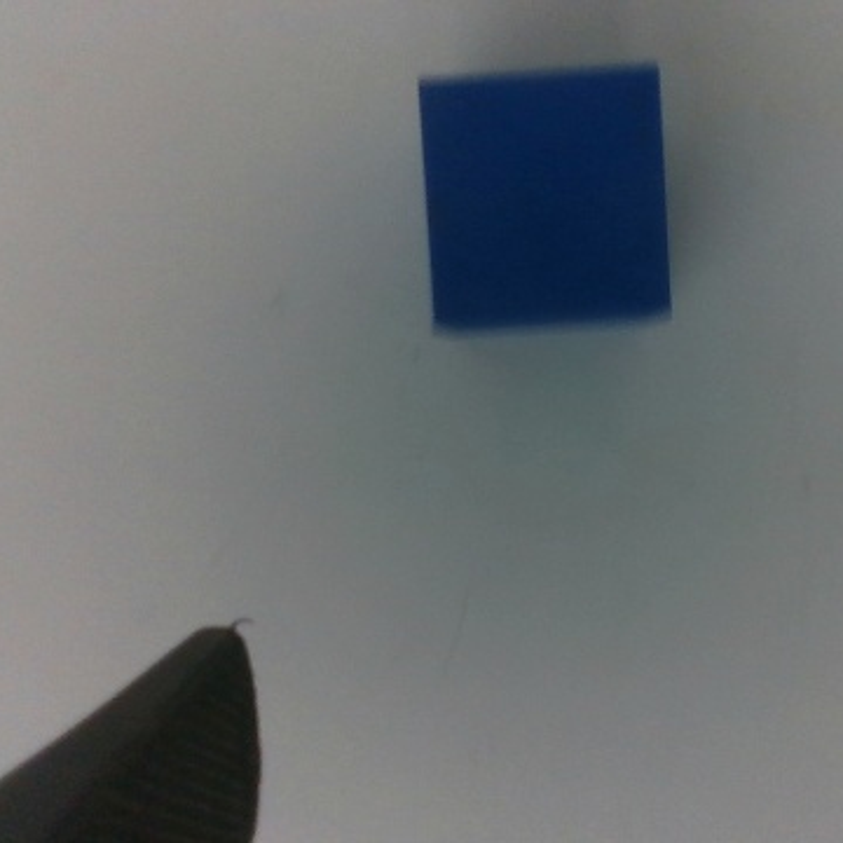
Measured sideways from the fingers, the position of the blue cube is 0.4 cm to the left.
